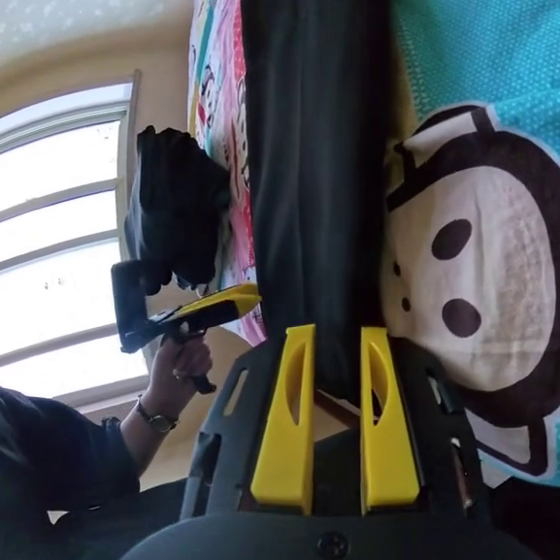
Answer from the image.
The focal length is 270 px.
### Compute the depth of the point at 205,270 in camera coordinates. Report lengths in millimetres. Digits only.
621

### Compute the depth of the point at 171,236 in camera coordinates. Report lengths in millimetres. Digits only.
558

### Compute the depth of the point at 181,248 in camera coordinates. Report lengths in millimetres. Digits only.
577

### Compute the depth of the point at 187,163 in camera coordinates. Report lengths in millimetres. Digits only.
563

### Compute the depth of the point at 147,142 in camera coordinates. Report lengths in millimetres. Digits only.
543

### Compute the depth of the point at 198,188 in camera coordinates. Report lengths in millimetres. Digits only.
569

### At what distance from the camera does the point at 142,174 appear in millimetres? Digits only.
521

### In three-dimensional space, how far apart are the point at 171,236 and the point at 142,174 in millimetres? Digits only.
145

